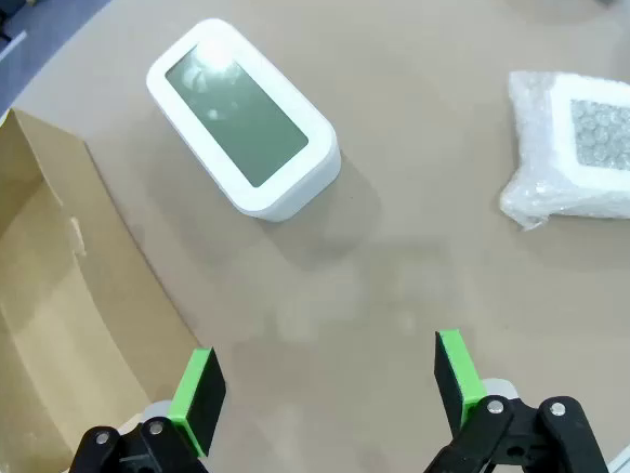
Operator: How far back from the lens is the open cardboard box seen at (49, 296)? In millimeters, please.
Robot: 285 millimetres.
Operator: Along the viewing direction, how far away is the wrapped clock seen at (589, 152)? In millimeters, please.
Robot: 177 millimetres.
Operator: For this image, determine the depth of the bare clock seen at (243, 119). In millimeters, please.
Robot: 221 millimetres.
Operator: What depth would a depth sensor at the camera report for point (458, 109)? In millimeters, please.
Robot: 245 millimetres.
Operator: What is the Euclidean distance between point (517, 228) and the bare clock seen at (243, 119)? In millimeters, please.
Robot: 185 millimetres.
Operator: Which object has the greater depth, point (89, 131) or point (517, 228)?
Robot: Point (89, 131).
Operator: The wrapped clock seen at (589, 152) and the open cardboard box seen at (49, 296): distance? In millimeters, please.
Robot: 410 millimetres.
